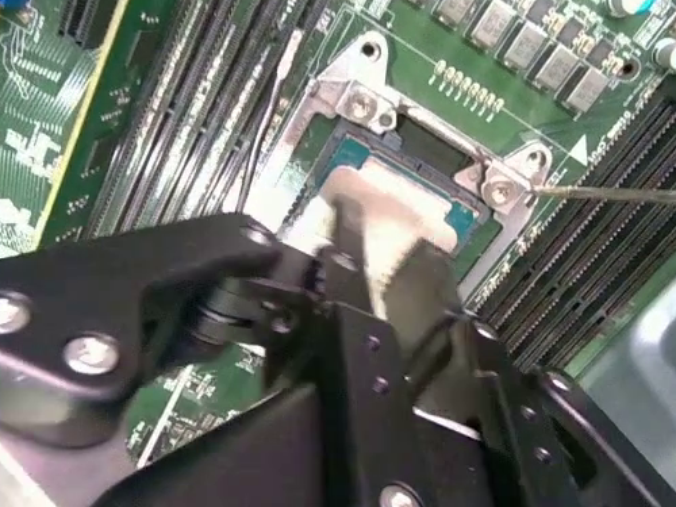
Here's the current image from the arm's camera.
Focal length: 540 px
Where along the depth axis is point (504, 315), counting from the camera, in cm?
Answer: 18 cm.
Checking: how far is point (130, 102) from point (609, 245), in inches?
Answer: 6 in.
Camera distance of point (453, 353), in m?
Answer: 0.11 m.
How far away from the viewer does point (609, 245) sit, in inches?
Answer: 7 in.
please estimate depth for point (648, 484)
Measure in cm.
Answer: 9 cm.
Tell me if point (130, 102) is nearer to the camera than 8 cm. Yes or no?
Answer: No.
